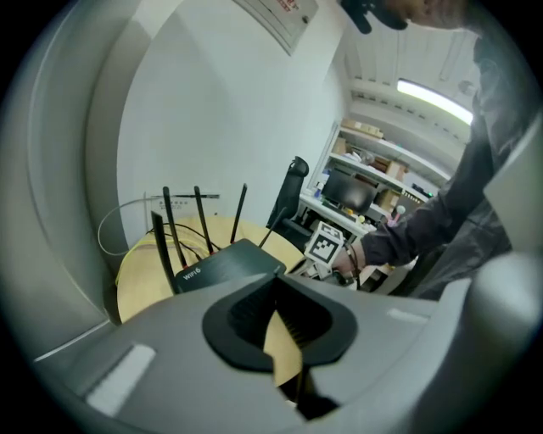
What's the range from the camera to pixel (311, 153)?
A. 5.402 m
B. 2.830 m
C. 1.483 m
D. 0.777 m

C. 1.483 m

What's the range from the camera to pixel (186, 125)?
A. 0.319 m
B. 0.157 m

A. 0.319 m

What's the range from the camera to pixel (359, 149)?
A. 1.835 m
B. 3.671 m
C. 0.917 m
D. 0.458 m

A. 1.835 m

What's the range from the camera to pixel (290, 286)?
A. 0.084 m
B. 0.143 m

A. 0.084 m

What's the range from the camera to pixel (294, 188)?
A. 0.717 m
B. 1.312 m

B. 1.312 m

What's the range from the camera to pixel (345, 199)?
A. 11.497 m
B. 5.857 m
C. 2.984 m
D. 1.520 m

D. 1.520 m

